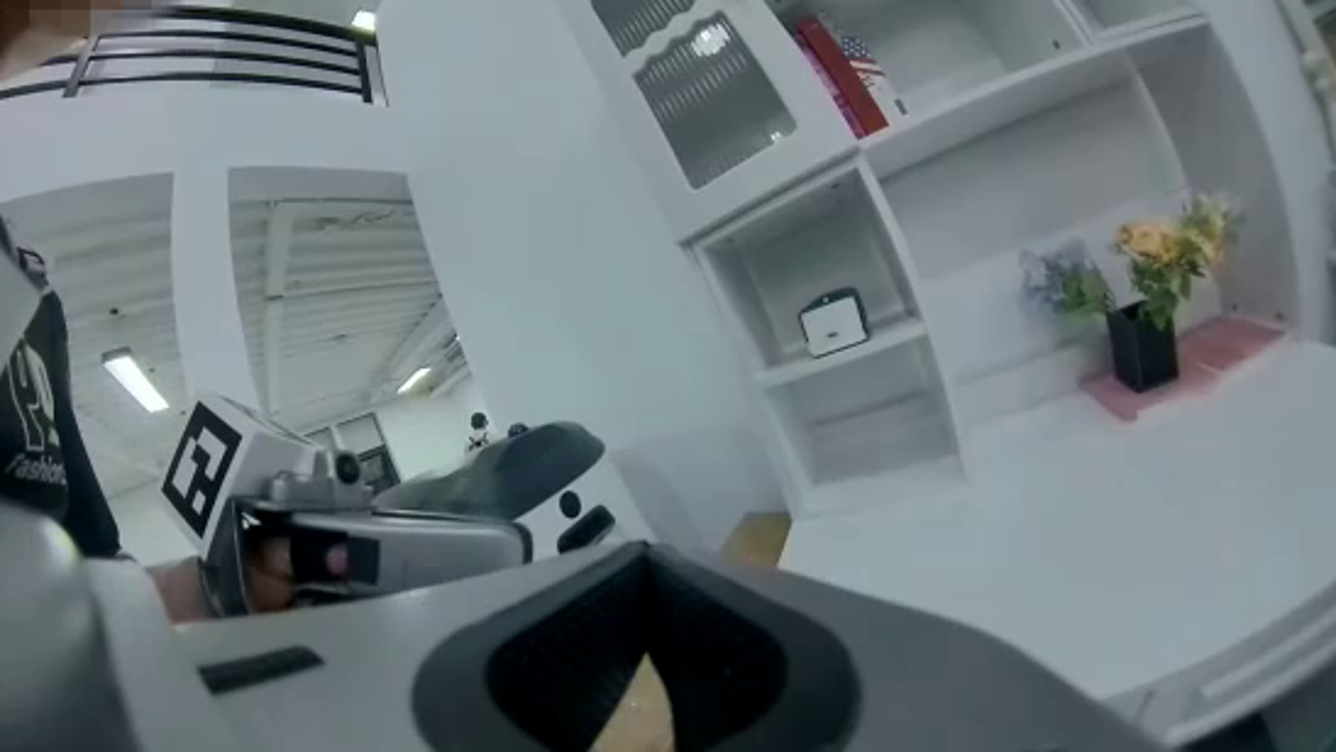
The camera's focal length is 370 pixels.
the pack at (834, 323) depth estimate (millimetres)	511
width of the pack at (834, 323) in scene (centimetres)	9
